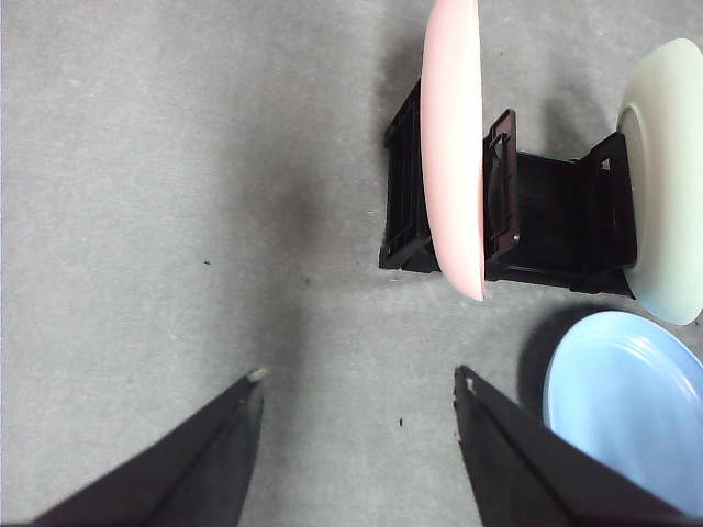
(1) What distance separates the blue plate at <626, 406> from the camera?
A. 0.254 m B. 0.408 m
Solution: B
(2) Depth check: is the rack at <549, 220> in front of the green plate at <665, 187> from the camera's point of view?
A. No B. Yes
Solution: A
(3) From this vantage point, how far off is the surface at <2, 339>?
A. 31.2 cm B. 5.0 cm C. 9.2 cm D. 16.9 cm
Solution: A
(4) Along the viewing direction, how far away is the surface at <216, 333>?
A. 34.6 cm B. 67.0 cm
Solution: A
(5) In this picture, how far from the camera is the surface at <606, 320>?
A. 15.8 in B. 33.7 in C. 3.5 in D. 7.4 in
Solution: A
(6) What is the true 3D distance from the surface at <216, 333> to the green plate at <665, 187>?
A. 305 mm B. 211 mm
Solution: A
